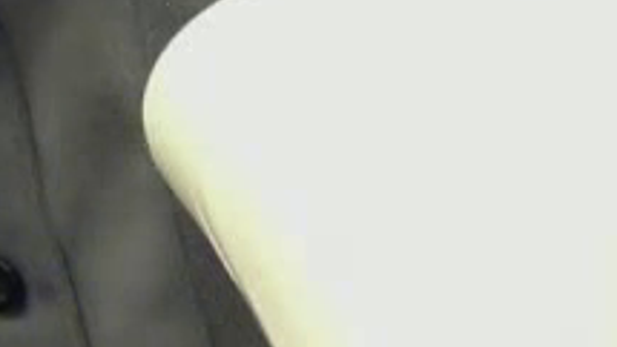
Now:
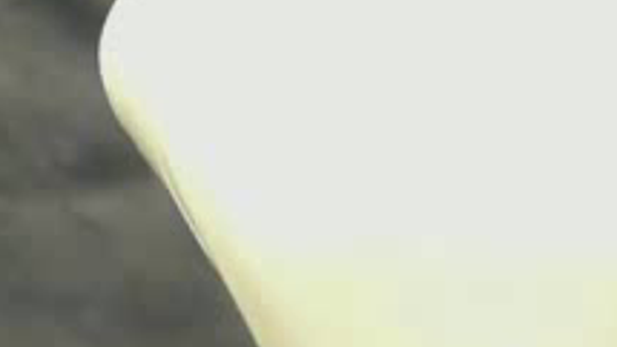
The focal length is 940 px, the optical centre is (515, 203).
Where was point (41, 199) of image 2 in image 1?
out of view
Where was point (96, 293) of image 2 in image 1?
out of view
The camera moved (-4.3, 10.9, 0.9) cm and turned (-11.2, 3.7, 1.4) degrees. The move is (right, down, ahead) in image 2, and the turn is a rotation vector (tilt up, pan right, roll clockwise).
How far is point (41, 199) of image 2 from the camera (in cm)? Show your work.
Match in image 1: out of view, so can't triangulate
Depth by eye ~ 25.4 cm
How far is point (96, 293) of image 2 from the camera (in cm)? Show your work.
Match in image 1: out of view, so can't triangulate
Depth by eye ~ 27.6 cm
